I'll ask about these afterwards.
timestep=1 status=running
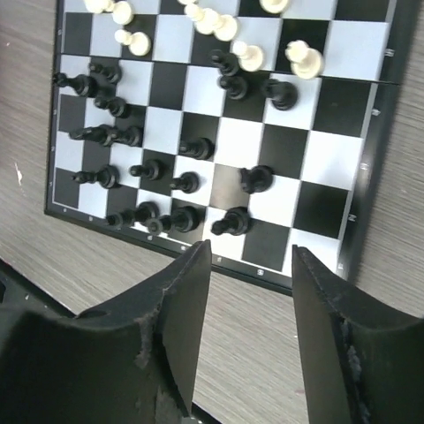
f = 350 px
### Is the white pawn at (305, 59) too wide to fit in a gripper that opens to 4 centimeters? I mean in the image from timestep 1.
No

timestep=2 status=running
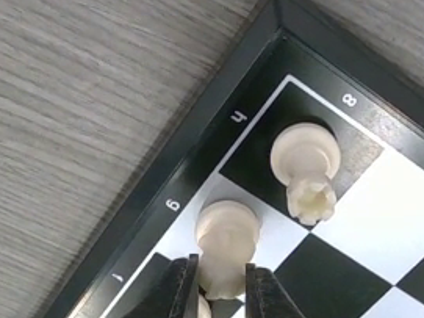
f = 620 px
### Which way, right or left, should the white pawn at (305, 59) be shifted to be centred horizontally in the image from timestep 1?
Left

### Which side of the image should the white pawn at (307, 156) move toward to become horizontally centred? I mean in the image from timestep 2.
Left

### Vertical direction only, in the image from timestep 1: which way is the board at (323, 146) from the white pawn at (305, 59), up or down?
Down

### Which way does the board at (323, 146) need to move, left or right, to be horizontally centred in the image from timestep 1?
Left

